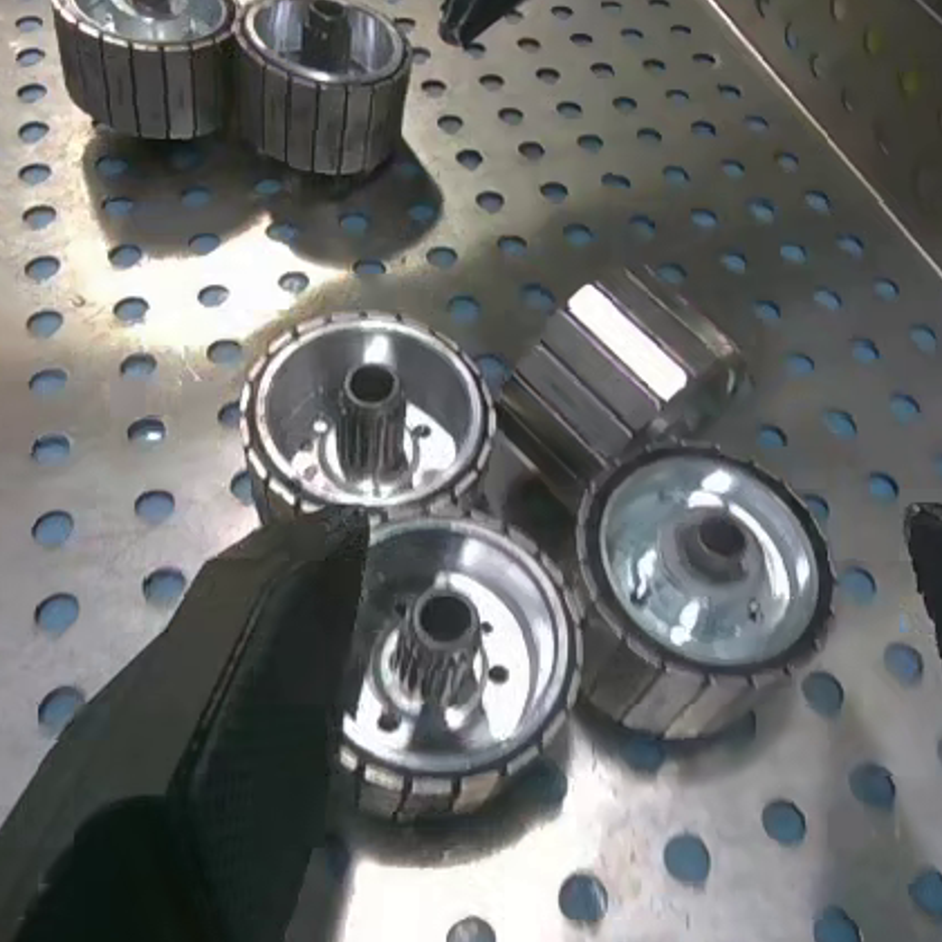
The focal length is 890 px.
Would pulling the metal roller @ (144,25) toward the shiny silver roller @ (703,564) mean dragging it to the left in the image?
no
Put a dot at the midpoint of the metal roller @ (144,25) and the shiny silver roller @ (703,564): is the shiny silver roller @ (703,564) to the dot's left or right?
right
Reading the picture as a north-up map, is the shiny silver roller @ (703,564) further north than the metal roller @ (144,25)?
no
If they were matching objects, which would take up more pixels in this wrist-camera shot, the shiny silver roller @ (703,564) or the metal roller @ (144,25)?
the shiny silver roller
